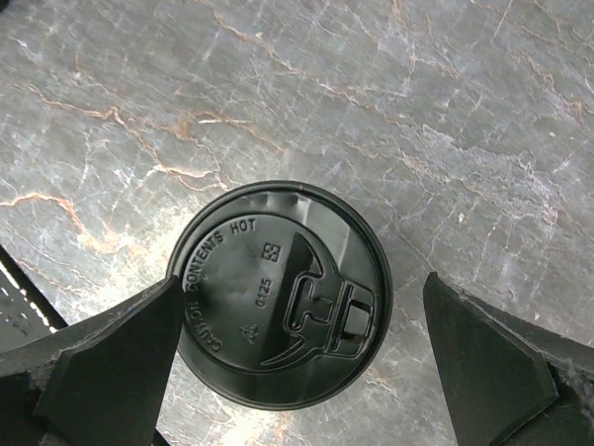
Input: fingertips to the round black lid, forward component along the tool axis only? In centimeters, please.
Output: 1.2
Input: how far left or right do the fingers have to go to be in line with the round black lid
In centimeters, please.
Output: 0.9 left
